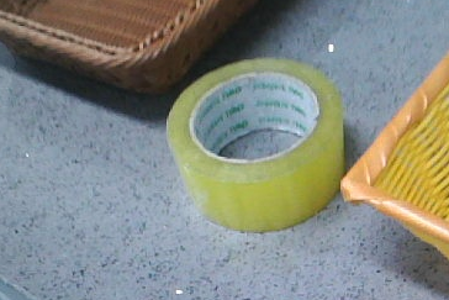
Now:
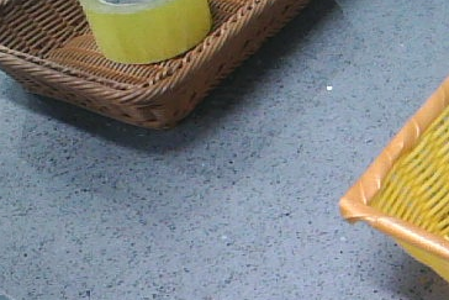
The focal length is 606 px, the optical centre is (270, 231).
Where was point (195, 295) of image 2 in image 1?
[192, 275]
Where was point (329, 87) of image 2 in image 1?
[331, 46]
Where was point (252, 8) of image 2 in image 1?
out of view
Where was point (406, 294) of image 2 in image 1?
[410, 274]
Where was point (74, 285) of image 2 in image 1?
[67, 264]
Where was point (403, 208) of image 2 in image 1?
[409, 185]
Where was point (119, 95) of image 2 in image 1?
[108, 60]
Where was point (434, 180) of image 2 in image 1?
[442, 155]
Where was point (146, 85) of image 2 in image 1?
[136, 49]
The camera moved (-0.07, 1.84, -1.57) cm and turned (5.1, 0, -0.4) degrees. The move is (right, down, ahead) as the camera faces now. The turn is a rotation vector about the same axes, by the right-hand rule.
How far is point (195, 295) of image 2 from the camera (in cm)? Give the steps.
Same point in image 1: (192, 275)
Lens distortion: small
Without the rotation = (192, 275) rotated by (-5.1, 0, 0.4) degrees = (191, 329)
Parallax in y = 329 - 295 = 34 px
Pixels from centre = 329 - 231 = 98 px
Depth = (focal length * move down - pixels from centre * move ahead) / parallax = (606 * 1.84 - 98 * (-1.57)) / 34 = (1115.04 - (-153.86)) / 34 = 1268.9 / 34 = 37.3 cm
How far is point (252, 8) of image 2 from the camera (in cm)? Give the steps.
Same point in image 1: out of view, so can't triangulate
Depth by eye ~ 48.1 cm
